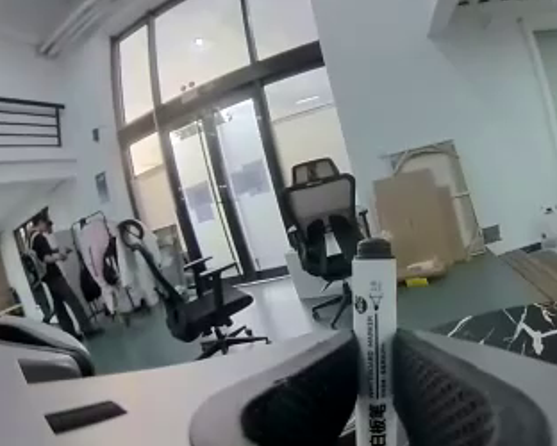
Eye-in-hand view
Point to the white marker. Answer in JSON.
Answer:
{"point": [370, 354]}
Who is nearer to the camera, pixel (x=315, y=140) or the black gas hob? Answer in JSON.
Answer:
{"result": null}
